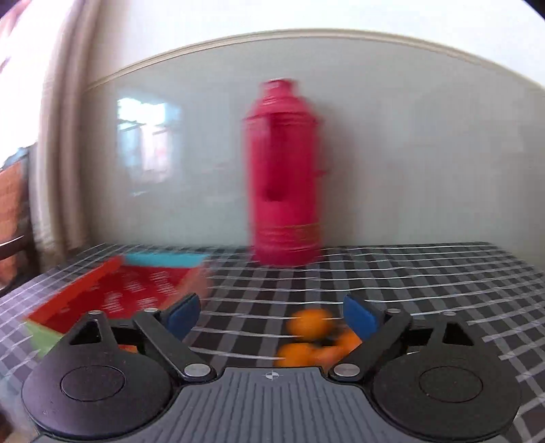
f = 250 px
Prompt: I'd like the distance from the camera to the tall red thermos located at x=284, y=177. Use centimetres.
Response: about 42.5 centimetres

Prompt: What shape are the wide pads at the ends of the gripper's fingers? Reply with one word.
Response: Round

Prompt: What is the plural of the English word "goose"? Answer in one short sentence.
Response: The plural of "goose" is "geese".

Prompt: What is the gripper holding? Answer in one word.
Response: Nothing

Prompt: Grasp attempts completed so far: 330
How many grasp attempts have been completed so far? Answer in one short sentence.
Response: So far, 330 grasp attempts have been completed.

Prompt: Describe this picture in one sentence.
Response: A black gripper with two round pads reaches over a dark striped table with a few orange objects, an open red box and a tall red thermos-like container on it.

